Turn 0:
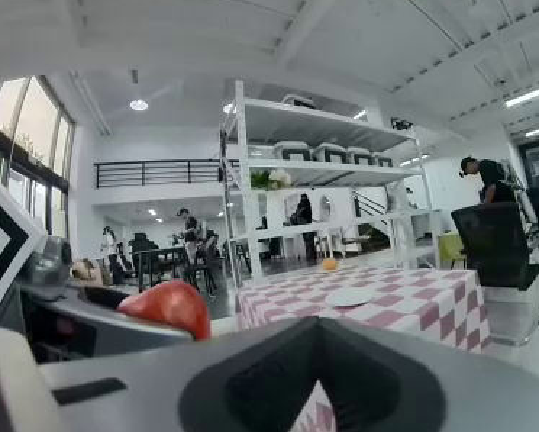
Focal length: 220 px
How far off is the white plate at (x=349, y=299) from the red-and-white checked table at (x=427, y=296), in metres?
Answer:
Approx. 0.23 meters
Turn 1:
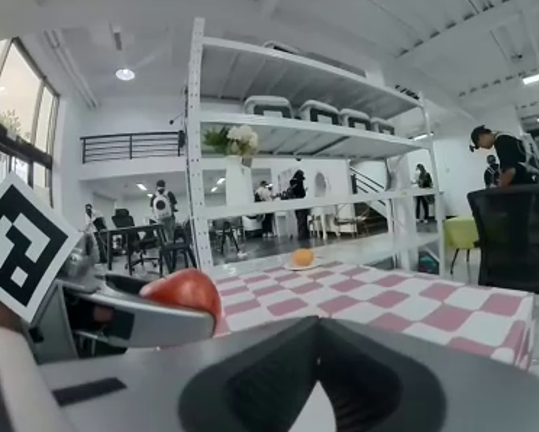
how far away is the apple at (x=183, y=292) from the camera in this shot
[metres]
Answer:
Approx. 0.19 meters
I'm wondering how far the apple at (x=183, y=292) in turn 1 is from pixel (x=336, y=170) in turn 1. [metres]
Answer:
Approx. 4.23 meters
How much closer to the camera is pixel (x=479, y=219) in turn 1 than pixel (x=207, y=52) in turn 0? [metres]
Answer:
0.93 meters
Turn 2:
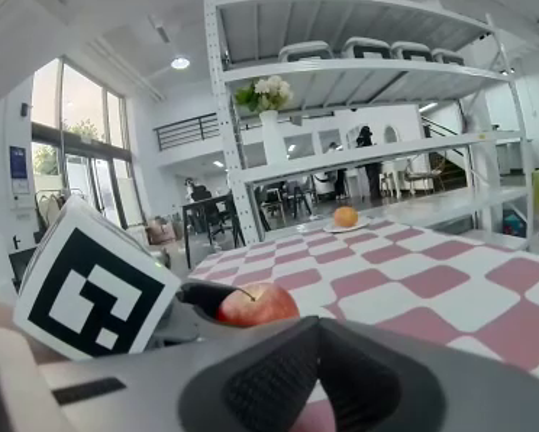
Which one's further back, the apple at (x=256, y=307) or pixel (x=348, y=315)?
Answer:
Pixel (x=348, y=315)
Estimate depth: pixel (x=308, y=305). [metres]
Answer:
Approx. 0.29 meters
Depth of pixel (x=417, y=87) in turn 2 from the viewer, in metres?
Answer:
Approx. 1.08 meters
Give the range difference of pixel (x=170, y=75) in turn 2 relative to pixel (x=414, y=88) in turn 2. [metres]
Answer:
Approx. 4.09 meters
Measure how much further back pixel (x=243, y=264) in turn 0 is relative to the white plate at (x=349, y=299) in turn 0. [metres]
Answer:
Approx. 4.31 meters
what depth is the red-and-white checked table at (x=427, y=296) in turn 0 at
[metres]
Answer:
Approx. 0.45 meters
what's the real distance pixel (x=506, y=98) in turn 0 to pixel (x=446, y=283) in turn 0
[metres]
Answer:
Approx. 4.88 meters
